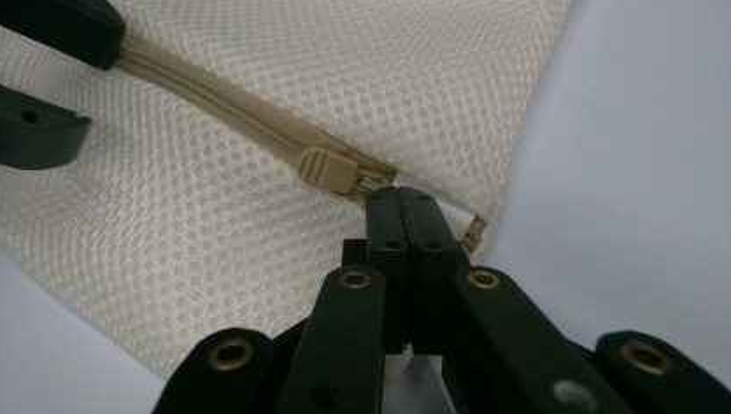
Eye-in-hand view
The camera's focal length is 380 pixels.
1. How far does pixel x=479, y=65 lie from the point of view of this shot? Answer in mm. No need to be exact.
125 mm.
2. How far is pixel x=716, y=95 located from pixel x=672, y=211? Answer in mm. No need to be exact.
55 mm.
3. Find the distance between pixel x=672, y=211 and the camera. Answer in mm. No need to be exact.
125 mm.
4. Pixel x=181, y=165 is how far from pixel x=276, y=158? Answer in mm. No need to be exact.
27 mm.
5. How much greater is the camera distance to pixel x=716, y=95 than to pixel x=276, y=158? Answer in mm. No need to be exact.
41 mm.
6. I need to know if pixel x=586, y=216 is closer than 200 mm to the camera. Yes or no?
Yes.
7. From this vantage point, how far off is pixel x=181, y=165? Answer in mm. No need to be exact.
105 mm.
